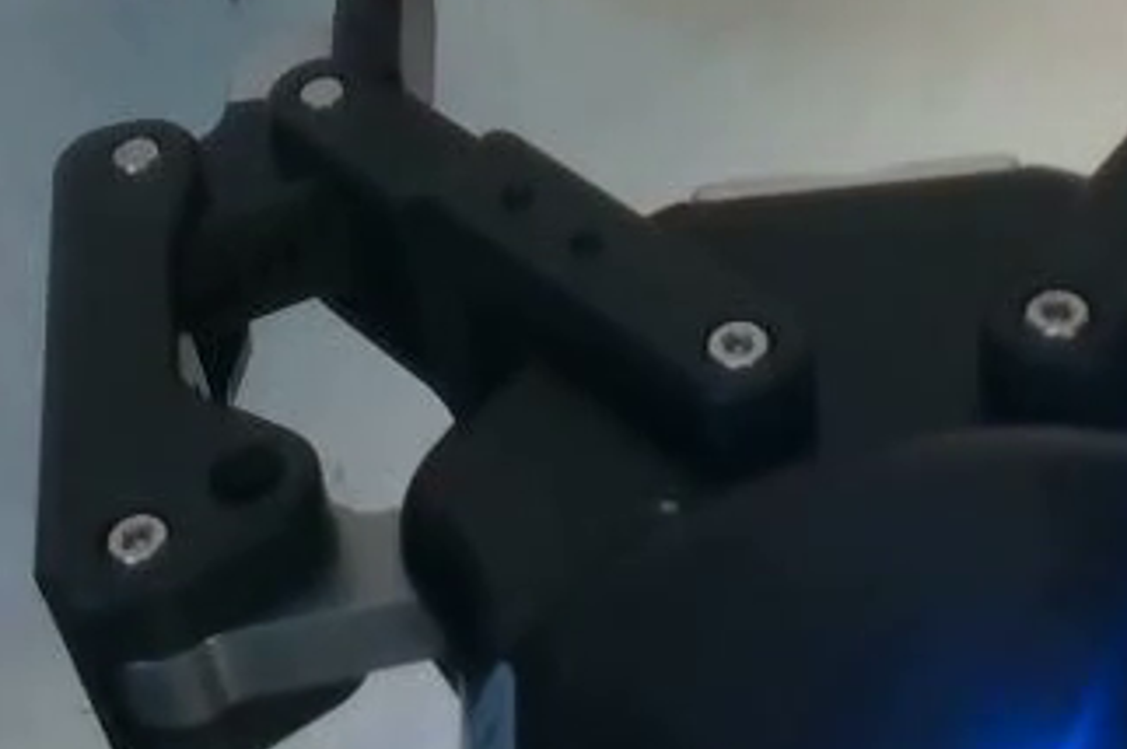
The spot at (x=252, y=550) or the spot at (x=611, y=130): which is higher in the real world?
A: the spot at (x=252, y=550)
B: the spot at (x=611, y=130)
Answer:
A
